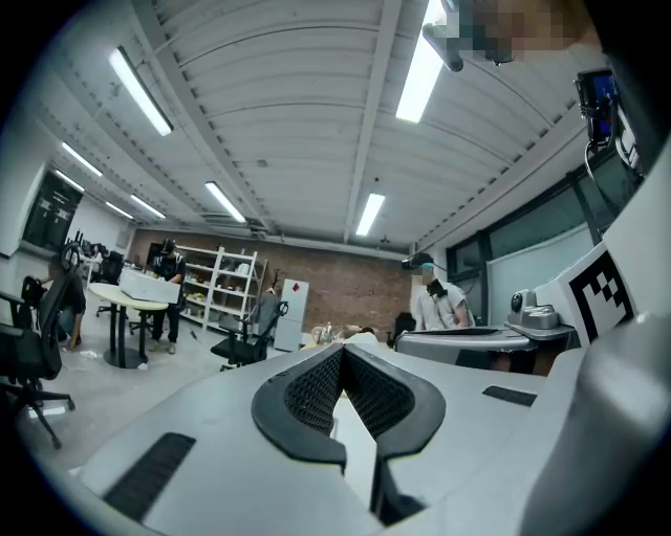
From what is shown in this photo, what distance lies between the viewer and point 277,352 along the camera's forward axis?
278.3cm

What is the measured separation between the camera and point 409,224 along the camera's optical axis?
9.914 ft

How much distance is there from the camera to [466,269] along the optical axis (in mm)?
2630

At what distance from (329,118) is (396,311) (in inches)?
157.35

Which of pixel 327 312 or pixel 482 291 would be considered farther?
pixel 327 312

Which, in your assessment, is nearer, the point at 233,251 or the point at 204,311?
the point at 204,311

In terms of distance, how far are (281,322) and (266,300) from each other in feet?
1.805

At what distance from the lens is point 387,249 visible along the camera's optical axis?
13.825ft

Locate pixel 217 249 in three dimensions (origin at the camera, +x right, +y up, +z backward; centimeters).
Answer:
(-316.7, 42.3, -351.4)

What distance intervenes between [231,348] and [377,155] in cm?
264.8

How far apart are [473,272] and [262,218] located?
14.076ft

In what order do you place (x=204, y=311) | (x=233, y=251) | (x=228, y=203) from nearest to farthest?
(x=228, y=203), (x=204, y=311), (x=233, y=251)

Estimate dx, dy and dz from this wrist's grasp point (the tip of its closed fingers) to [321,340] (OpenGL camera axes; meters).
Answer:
(-0.163, -0.574, -1.141)

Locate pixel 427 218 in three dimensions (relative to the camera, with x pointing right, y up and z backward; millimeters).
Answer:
(1623, 891, -2681)

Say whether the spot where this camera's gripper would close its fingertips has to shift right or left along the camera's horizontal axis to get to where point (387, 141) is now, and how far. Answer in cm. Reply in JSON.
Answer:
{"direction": "right", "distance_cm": 51.0}

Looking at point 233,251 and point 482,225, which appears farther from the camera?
point 233,251

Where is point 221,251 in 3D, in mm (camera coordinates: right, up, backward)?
(-2802, 338, -3258)

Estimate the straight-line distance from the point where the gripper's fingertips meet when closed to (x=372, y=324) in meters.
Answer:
3.942

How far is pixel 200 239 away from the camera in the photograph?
3.930 m

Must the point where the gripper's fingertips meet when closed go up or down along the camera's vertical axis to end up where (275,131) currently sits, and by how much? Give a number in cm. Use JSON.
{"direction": "up", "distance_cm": 160.6}

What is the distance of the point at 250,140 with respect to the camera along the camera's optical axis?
5.030ft

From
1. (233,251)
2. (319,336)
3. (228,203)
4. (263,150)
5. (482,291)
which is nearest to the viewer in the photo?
(319,336)

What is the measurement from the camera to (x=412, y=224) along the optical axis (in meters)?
3.006

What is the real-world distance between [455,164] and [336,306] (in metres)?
3.514

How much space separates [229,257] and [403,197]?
3.877 m

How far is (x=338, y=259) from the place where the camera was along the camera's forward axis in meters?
4.052

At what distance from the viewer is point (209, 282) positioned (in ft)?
11.283
